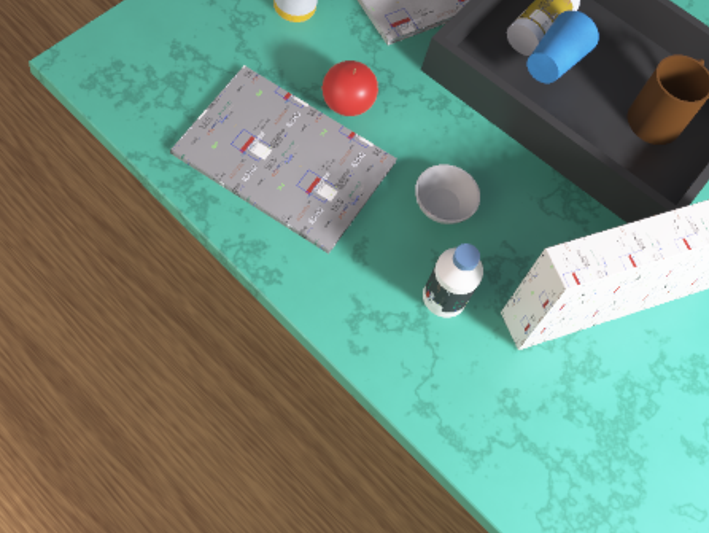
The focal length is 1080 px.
Q: please estimate depth for the bowl located at (x=447, y=194)
A) 3.09 meters B) 1.43 meters C) 0.66 meters
A: B) 1.43 meters
Q: From where this photo was taken, how far away is pixel (x=306, y=223)?
A) 0.34 meters B) 0.69 meters C) 1.37 meters D) 0.17 meters
A: C) 1.37 meters
Q: Measure the straight-line distance from the mug located at (x=665, y=112) to pixel (x=299, y=139).
A) 0.49 meters B) 1.01 meters
A: A) 0.49 meters
Q: What's the z-distance of pixel (x=627, y=241) from the camera?
A) 0.76 meters B) 0.29 meters C) 0.47 meters D) 1.23 meters
A: D) 1.23 meters
